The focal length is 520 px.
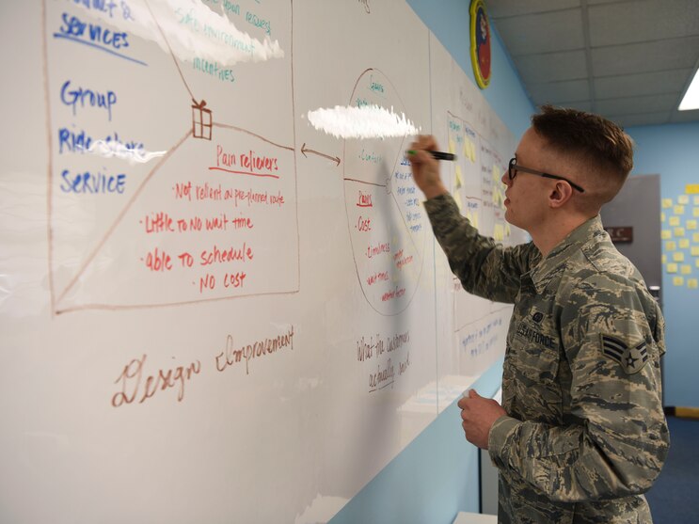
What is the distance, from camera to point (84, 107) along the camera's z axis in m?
0.53

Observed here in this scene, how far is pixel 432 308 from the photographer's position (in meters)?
1.60

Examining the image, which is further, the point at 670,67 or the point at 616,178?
the point at 670,67

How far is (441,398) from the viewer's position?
1670mm

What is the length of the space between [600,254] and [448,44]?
1.17m

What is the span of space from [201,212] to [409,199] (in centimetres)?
83

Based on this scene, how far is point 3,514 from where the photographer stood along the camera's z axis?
47cm

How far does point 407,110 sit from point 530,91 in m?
3.05

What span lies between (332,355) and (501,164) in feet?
6.65

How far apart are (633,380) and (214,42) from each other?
869mm

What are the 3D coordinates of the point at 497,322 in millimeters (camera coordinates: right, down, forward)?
(718, 293, 2535)

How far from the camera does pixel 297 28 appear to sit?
90 cm

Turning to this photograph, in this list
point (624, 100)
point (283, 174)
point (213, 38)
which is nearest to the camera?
point (213, 38)

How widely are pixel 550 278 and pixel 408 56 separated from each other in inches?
28.7

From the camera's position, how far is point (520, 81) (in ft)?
12.3

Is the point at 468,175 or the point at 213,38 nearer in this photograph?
the point at 213,38

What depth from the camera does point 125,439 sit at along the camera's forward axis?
58 centimetres

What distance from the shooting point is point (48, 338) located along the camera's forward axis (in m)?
0.50

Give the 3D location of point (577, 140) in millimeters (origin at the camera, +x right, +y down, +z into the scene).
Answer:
(505, -269, 1158)

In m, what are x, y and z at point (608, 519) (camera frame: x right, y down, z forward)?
(0.52, 0.52, 1.05)

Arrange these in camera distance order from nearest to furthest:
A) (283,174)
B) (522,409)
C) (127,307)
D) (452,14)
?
(127,307)
(283,174)
(522,409)
(452,14)

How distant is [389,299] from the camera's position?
1.29m

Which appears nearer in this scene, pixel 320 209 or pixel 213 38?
pixel 213 38
